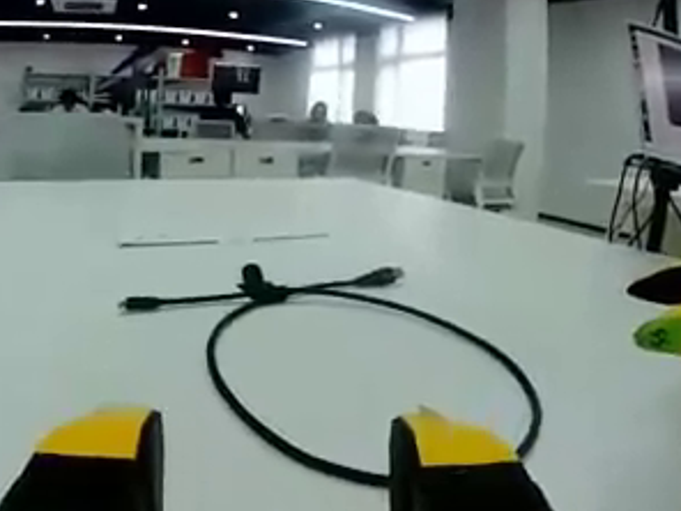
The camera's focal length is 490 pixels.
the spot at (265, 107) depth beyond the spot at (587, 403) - 584 centimeters.
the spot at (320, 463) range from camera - 22 centimeters.
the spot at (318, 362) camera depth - 34 centimeters.
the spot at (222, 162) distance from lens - 257 centimeters.
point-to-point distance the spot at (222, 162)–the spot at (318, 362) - 240 centimeters.
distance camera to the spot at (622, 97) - 438 centimeters.
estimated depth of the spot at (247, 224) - 73 centimeters.
